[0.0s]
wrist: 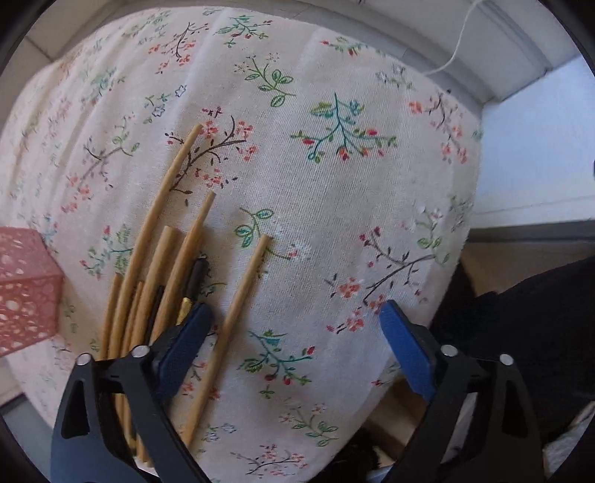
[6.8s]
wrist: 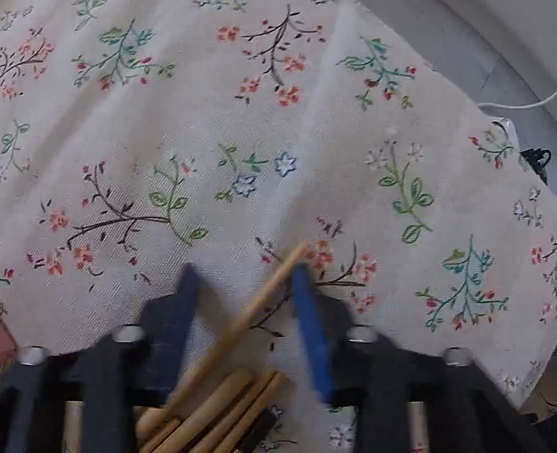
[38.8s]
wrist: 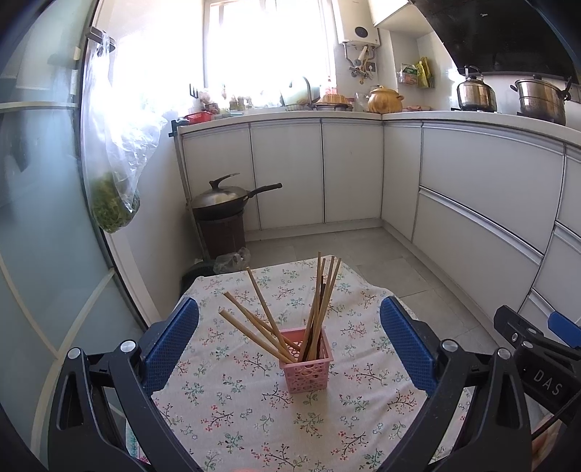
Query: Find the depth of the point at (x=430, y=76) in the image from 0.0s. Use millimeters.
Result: 117 millimeters
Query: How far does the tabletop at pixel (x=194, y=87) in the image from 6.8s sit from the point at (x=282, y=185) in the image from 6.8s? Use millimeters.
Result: 59 millimeters
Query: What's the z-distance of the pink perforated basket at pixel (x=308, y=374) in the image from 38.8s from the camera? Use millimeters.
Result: 297 millimeters
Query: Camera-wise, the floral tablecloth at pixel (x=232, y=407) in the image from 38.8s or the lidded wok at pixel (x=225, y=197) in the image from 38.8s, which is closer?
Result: the floral tablecloth
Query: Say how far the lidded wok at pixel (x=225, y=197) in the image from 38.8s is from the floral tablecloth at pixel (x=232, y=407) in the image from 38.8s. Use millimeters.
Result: 874 millimeters
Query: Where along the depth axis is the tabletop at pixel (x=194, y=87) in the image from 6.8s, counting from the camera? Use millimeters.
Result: 130 millimeters
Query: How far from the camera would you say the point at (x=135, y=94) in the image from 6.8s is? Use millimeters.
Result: 127 millimeters
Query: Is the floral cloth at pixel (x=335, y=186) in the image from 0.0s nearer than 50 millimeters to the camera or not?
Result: no
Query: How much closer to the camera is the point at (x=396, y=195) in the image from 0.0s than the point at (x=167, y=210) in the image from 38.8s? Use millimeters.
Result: 801 millimeters
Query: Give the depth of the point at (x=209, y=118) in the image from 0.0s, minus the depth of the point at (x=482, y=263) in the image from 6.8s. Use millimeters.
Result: -27 millimeters
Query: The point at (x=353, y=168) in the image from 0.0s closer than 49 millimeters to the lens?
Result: no
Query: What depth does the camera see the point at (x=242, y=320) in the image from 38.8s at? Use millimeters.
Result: 484 millimeters
